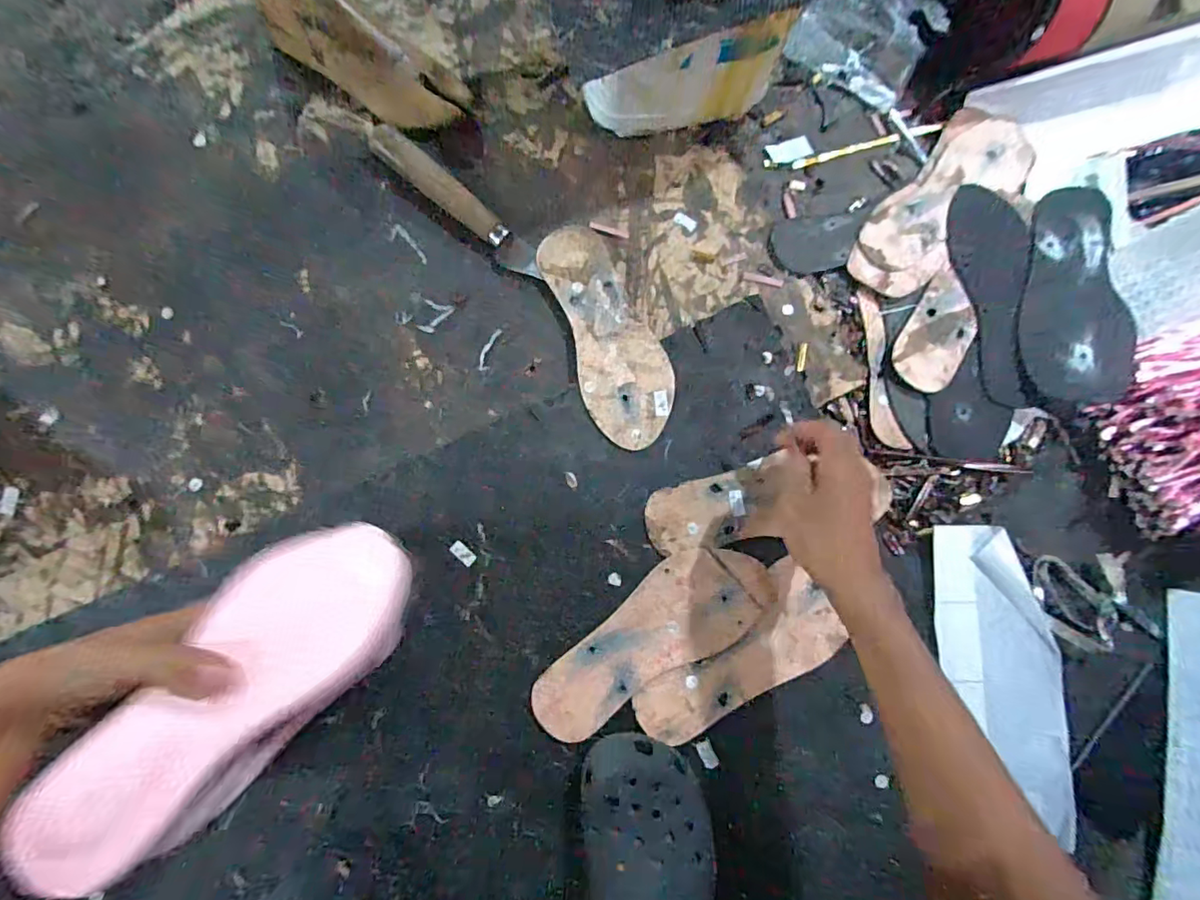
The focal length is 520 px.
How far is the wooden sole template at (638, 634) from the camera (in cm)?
47.2
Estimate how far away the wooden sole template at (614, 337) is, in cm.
50.9
